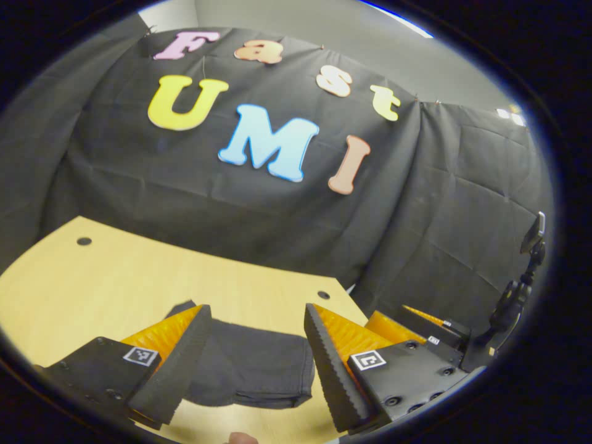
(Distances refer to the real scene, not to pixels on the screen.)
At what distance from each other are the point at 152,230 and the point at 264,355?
2.479 ft

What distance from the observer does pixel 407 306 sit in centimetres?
73.7

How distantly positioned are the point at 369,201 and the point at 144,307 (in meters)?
1.023

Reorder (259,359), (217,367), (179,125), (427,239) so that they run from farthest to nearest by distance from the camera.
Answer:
(427,239) > (179,125) > (259,359) > (217,367)

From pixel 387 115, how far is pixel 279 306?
44.72 inches

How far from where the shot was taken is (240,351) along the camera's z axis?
0.324 meters

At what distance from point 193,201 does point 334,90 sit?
34.87 inches

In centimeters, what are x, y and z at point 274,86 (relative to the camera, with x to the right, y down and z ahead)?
(-5.8, -67.7, 67.3)

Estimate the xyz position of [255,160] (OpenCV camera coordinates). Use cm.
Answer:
(-15.6, -28.6, 74.8)

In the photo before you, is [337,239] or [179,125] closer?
[179,125]

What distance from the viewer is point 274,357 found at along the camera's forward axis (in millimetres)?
343

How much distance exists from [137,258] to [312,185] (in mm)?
759

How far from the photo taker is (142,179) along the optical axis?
0.645 meters

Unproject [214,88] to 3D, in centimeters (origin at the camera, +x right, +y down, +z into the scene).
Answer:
(-31.2, -66.4, 61.2)

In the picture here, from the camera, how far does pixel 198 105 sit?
0.620 meters

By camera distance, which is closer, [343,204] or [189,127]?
[189,127]

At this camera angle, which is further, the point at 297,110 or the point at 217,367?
the point at 297,110

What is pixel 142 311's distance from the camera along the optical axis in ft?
1.021

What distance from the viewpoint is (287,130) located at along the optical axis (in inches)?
29.14

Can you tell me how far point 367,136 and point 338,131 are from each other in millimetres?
168

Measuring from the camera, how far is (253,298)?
0.565 metres

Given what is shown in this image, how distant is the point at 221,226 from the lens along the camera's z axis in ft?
2.601

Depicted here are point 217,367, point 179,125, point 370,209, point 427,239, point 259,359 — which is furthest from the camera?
point 370,209
